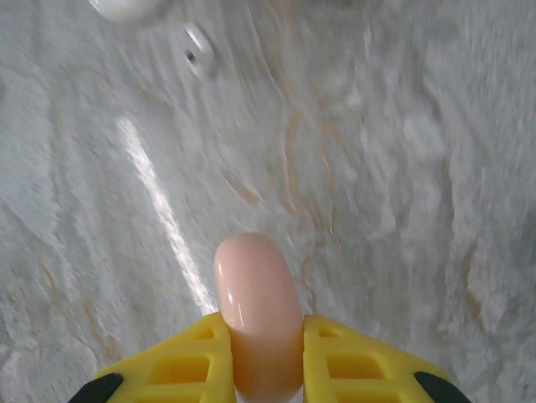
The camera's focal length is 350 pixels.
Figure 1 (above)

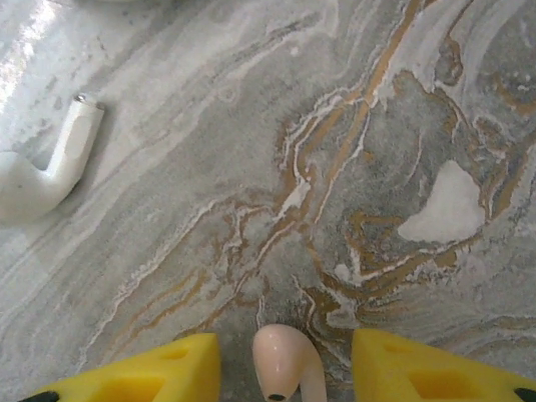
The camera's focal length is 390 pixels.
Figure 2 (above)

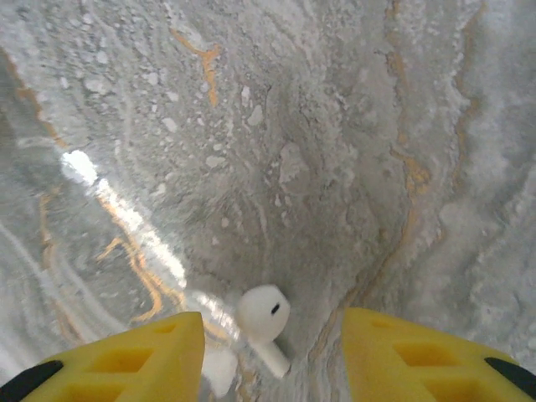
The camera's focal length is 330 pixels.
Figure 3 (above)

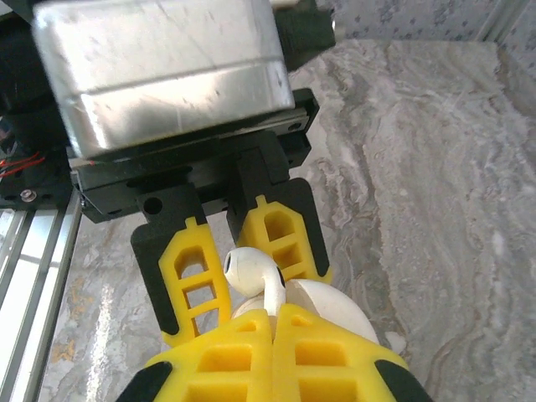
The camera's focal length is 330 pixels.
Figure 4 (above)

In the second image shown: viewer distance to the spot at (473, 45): 3.4 inches.
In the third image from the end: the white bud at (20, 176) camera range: 3.0 inches.
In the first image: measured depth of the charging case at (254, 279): 3.5 inches.
